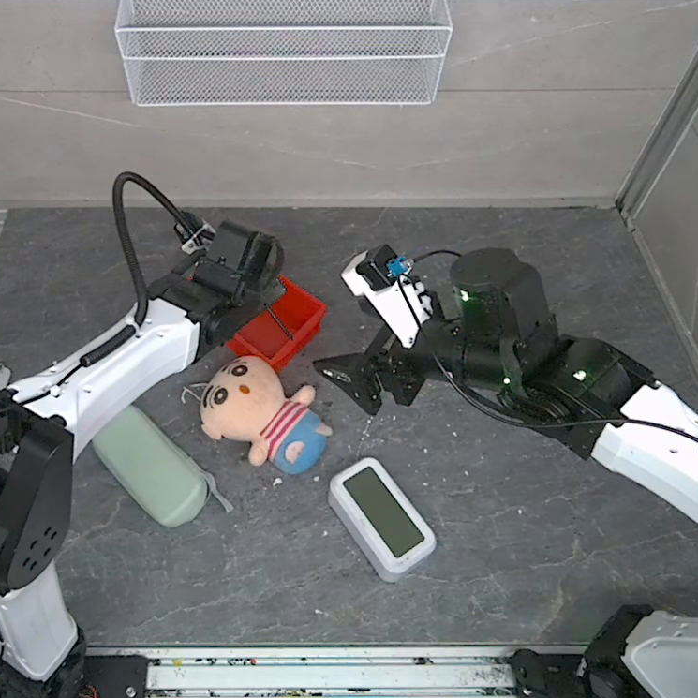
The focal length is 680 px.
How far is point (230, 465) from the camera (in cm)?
92.0
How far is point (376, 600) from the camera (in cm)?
81.6
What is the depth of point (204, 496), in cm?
87.3
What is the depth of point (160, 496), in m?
0.88
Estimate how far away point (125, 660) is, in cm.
76.6
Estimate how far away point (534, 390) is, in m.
0.54
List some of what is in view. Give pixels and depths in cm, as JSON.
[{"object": "white wire mesh basket", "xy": [364, 50], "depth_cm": 90.4}, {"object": "white digital clock", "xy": [395, 538], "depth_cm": 81.7}]
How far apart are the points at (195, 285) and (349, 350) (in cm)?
43.5
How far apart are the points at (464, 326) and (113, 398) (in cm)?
29.9
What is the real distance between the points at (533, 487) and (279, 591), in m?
0.36
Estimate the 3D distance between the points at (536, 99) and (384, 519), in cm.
70.3
